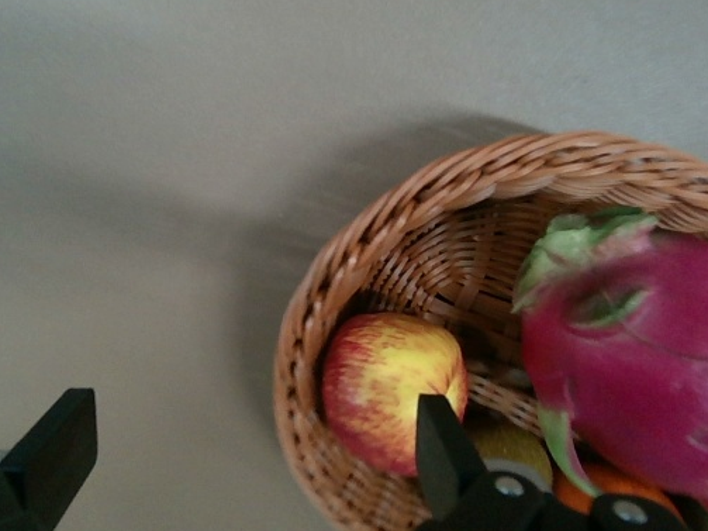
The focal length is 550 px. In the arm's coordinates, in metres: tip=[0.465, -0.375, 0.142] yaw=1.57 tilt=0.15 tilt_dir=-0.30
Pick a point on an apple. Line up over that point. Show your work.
Apple: at (386, 389)
Where the gripper would land: (285, 267)
Offset right in the image ~ 0.047 m
Offset up in the image ~ -0.027 m
Image right, in the arm's axes = (cos(yaw), sin(yaw)) = (cos(1.57), sin(1.57)) = (0.001, 1.000)
Image up, in the arm's axes = (-sin(yaw), cos(yaw)) = (-1.000, 0.001)
Move = offset right * image right + offset up * image up = 0.047 * (0.001, 1.000) + (-0.027) * (-1.000, 0.001) = (0.027, 0.047) m
Goal = tip + move = (0.465, -0.375) + (0.027, 0.047) = (0.492, -0.328) m
Length of the move = sqrt(0.027**2 + 0.047**2) = 0.054 m
Lined up to begin with (within 0.02 m)? 0.054 >= 0.02, so no
